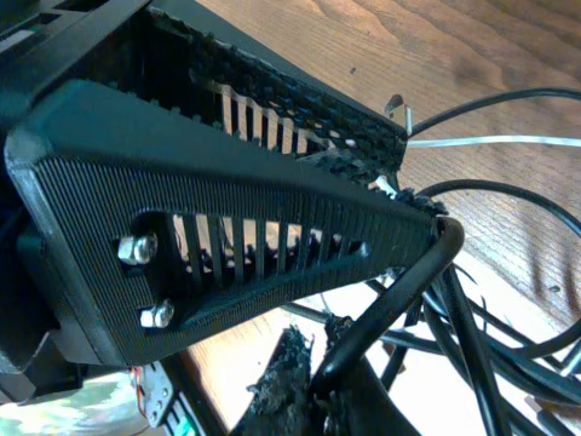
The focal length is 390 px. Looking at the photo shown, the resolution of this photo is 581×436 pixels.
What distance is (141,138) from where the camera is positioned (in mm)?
63

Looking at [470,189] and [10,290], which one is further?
[470,189]

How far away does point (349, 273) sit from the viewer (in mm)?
95

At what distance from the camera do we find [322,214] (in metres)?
0.081

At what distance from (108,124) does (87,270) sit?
25 mm

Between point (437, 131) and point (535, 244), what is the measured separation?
9.3cm

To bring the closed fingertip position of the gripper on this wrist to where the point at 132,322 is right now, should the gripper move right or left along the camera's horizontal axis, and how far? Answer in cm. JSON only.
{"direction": "left", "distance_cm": 3.6}

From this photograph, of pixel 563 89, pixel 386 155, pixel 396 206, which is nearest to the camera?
pixel 396 206

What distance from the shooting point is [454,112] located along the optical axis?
0.823 ft

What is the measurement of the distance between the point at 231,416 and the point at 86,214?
15.10 inches

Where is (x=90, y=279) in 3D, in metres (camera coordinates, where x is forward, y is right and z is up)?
(0.072, -0.036, -0.011)

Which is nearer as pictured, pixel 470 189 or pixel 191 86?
pixel 191 86

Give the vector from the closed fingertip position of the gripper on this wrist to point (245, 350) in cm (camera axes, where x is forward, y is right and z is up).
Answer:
(28.7, -4.7, -9.4)

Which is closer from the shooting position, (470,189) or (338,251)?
(338,251)

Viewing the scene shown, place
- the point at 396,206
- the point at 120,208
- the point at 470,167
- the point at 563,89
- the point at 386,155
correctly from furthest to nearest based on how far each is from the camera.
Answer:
the point at 470,167, the point at 563,89, the point at 386,155, the point at 396,206, the point at 120,208

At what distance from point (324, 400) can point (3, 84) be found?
0.238 ft

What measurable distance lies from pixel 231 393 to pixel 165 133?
37.8 centimetres

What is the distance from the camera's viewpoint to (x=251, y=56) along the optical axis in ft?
0.330

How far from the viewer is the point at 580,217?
8.01 inches

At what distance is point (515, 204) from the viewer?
0.739ft

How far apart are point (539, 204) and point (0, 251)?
0.793 feet

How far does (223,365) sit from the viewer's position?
15.88 inches

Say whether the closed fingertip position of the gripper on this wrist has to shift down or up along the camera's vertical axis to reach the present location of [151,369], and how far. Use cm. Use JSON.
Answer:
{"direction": "down", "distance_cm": 13.3}

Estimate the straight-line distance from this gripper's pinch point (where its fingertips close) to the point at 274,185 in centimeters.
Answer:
4.6

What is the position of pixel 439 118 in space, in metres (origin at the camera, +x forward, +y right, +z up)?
(0.256, 0.099, 0.066)

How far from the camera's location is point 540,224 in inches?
8.50

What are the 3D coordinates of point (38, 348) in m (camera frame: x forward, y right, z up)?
(0.081, -0.051, -0.026)
